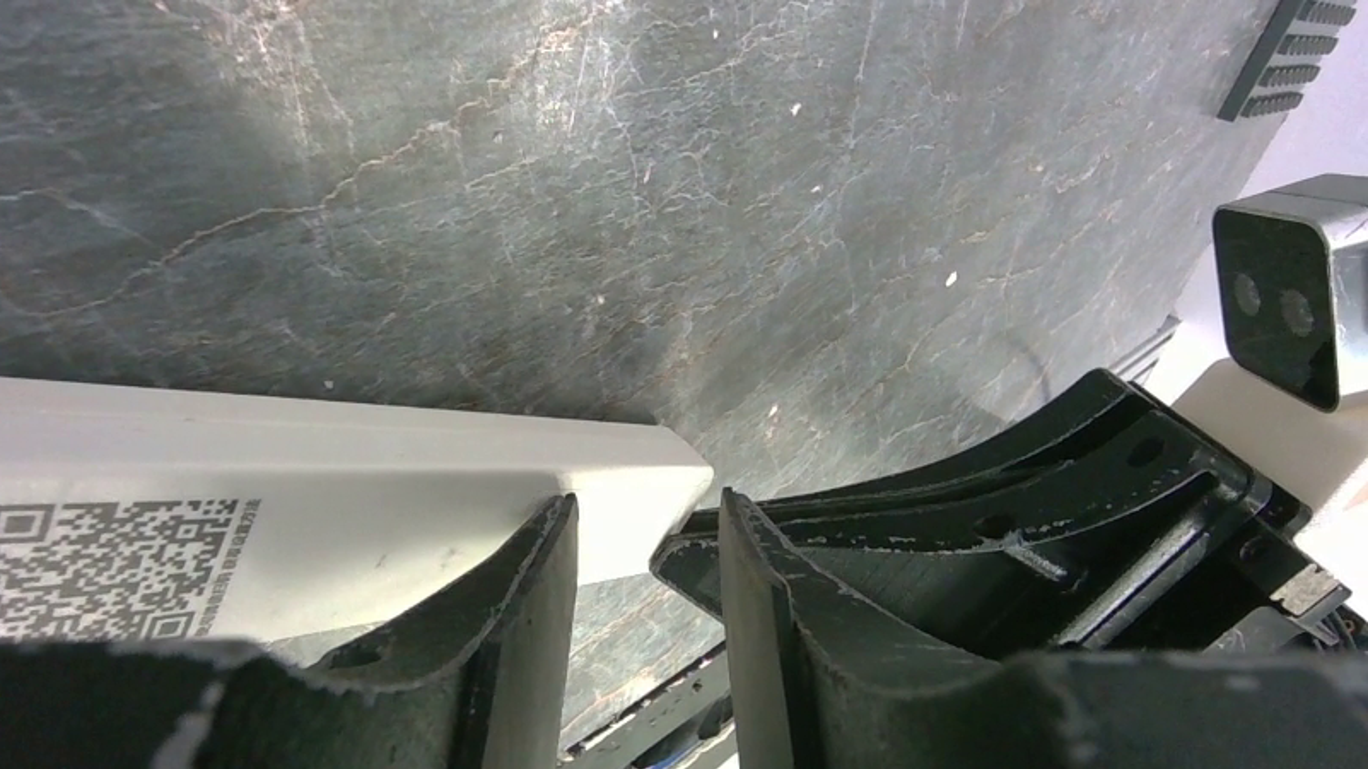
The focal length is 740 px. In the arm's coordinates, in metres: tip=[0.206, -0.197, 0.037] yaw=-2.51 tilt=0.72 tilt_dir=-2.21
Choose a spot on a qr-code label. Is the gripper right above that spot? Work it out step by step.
Qr-code label: pixel (98, 568)
Going straight down, the gripper lands at: (609, 477)
Offset right in the picture ≈ -0.081 m
Offset up in the picture ≈ 0.037 m, after correcting for the viewing angle (in raw pixels, the point is below the landing spot)
Picture right, in the arm's axes = (cos(yaw), sin(yaw)) = (cos(-2.51), sin(-2.51)) = (-0.807, -0.590)
Picture up, in the arm's axes = (-sin(yaw), cos(yaw)) = (0.590, -0.807)
Move = offset right × picture right + offset up × picture up = -0.081 × (-0.807, -0.590) + 0.037 × (0.590, -0.807) = (0.087, 0.018) m
New position = tip + move = (0.206, -0.197) + (0.087, 0.018) = (0.293, -0.179) m
Distance to move = √(0.087² + 0.018²) = 0.089 m
Lined up (within 0.02 m)? 0.089 ≥ 0.02, so no
